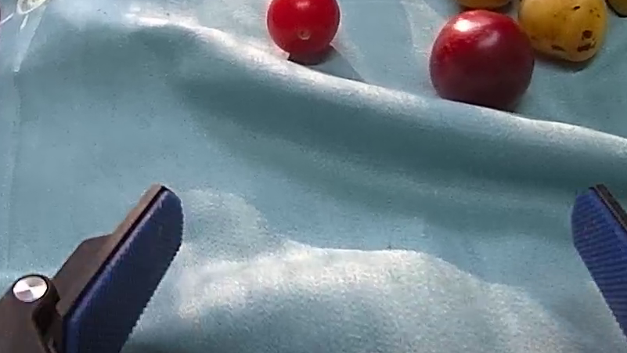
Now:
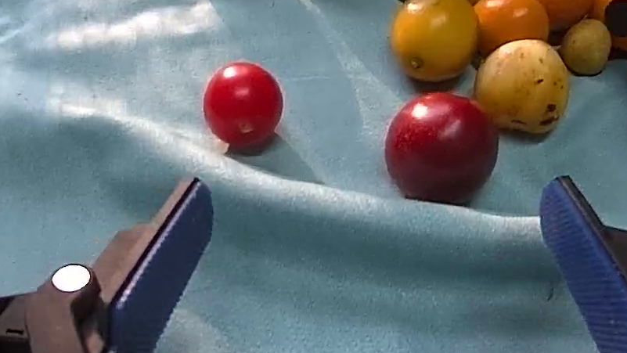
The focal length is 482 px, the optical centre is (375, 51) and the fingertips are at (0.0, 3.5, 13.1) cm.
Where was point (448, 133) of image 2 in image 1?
[485, 43]
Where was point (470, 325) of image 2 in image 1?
[495, 222]
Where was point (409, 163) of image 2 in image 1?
[450, 72]
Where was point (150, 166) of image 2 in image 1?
[215, 65]
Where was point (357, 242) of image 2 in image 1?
[396, 135]
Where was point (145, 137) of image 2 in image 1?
[212, 42]
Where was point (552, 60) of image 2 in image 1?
out of view
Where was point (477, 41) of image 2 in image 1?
out of view
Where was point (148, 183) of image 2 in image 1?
[211, 80]
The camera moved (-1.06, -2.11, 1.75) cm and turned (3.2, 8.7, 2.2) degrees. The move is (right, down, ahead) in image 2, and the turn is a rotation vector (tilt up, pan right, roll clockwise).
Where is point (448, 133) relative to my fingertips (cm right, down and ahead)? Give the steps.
Same point in image 1: (485, 43)
Lens distortion: small
Without the rotation = (485, 43) rotated by (-3.2, -8.7, -2.2) degrees = (410, 67)
Shift in y = 67 - 133 = -66 px
Pixels from centre = 67 - 51 = 16 px
Depth = (focal length · move down - pixels from centre · move ahead) / shift = (482 · (-2.11) - 16 · 1.75) / (-66) = (-1017.02 - 28) / (-66) = -1045.02 / (-66) = 15.8 cm
Right of the camera = (x - centre x) · depth / focal length = (448 - 375) · 15.8 / 482 = 2.4 cm
Down from the camera = (y - centre y) · depth / focal length = (133 - 51) · 15.8 / 482 = 2.7 cm
From the fingertips = (right, down, depth) - fingertips = (2.4, 2.7, 15.8) - (0.0, 3.5, 13.1) = (2.4, -0.8, 2.7) cm
Between the fingers? no
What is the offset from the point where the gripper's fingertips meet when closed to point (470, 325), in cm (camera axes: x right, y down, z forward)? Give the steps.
Same point in image 1: (495, 222)
Lens distortion: too large to triangulate
Depth ≈ 12.8 cm
Right of the camera ≈ 2.9 cm
Down from the camera ≈ 8.4 cm
From the fingertips = (right, down, depth) - fingertips = (2.9, 8.4, 12.8) - (0.0, 3.5, 13.1) = (2.9, 4.9, -0.3) cm
Between the fingers? no
